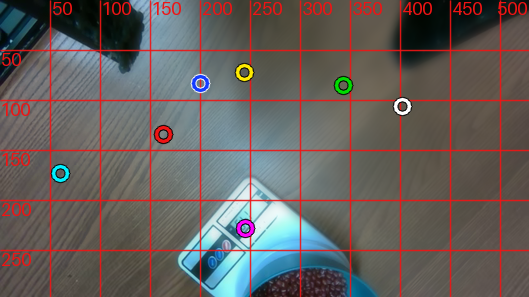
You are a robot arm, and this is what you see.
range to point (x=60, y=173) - 342 mm
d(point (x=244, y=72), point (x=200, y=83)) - 57 mm
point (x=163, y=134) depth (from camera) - 342 mm
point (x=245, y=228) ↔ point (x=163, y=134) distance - 160 mm
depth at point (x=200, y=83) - 337 mm
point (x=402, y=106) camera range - 351 mm
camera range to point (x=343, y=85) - 344 mm
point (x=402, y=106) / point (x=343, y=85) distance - 84 mm
